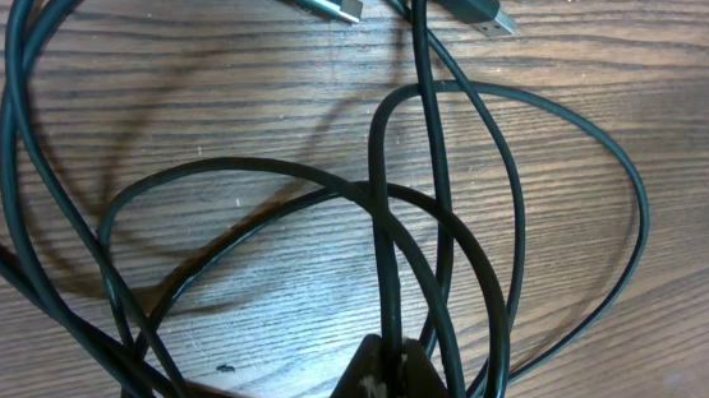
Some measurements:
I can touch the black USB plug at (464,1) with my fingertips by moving 2.2cm to the right, 7.4cm up and 8.1cm forward.
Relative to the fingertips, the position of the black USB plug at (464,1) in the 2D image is higher.
